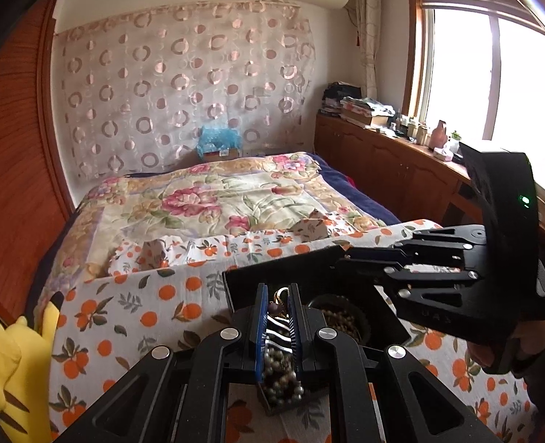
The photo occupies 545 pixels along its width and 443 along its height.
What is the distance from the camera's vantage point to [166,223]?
816 mm

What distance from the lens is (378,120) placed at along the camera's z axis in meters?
1.481

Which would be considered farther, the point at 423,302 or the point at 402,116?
the point at 402,116

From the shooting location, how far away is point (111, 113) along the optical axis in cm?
131.8

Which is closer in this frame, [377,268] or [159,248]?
[377,268]

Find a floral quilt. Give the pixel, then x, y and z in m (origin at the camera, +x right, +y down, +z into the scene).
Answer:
(213,202), at (-0.258, -0.086, 0.955)

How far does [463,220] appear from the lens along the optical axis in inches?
41.17

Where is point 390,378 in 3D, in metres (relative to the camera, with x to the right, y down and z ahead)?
(0.038, 0.050, 0.052)

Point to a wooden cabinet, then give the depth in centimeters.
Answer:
[399, 162], 130.1 centimeters

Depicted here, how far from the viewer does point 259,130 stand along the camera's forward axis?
6.287 ft

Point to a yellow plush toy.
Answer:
(14, 366)

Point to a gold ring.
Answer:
(280, 295)

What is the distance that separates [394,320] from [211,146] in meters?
1.882

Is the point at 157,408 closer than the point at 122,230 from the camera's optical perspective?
Yes

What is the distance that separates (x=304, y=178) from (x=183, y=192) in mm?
638

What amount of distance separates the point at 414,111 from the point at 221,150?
169.9 cm

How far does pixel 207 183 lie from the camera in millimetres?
1109

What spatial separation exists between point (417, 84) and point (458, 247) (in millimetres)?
2020

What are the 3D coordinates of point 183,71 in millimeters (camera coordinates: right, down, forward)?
(-713, -1210, 1396)

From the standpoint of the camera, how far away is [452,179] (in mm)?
948

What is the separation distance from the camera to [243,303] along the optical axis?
0.209m
